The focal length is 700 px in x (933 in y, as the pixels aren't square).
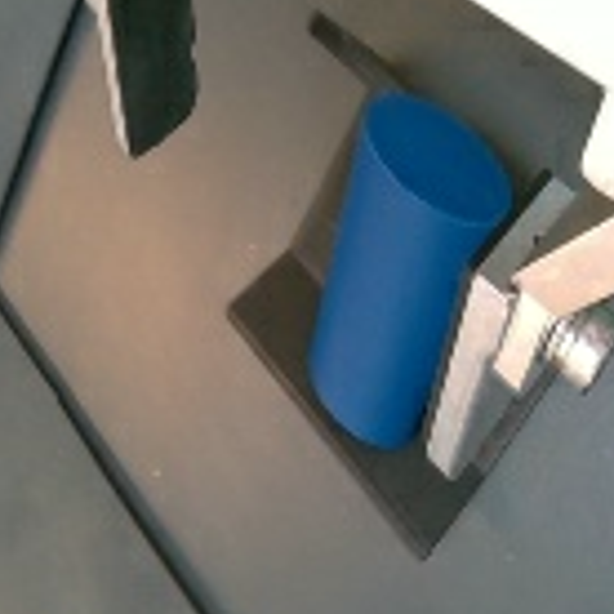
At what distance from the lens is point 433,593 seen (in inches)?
12.34

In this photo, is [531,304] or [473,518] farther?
[473,518]

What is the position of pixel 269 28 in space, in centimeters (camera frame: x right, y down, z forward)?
(-1.9, -10.0, 34.2)

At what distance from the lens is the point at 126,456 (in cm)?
39.2

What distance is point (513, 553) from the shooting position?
0.297 metres

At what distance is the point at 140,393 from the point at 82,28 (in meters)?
0.158

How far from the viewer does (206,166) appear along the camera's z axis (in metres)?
0.361

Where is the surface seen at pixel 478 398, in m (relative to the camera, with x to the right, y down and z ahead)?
(0.031, 0.013, 0.130)

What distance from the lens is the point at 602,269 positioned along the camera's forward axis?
0.103m

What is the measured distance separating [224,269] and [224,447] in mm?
70

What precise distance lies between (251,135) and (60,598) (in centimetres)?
20.9

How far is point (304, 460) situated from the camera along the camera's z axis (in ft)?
1.117

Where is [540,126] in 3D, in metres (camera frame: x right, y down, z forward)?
(0.093, -0.054, 0.290)

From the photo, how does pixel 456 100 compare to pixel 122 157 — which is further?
pixel 122 157

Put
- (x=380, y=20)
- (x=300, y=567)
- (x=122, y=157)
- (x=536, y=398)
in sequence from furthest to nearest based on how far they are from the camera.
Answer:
1. (x=122, y=157)
2. (x=300, y=567)
3. (x=380, y=20)
4. (x=536, y=398)

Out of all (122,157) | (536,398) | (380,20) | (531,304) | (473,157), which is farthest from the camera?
(122,157)

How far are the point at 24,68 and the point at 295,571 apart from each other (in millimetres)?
261

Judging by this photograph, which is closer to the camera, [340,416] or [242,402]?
[340,416]

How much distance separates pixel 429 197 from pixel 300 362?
0.107m

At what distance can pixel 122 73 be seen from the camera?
0.150 meters

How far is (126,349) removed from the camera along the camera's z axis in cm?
38.9

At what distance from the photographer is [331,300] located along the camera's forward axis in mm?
268

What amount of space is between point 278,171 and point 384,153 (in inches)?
4.93
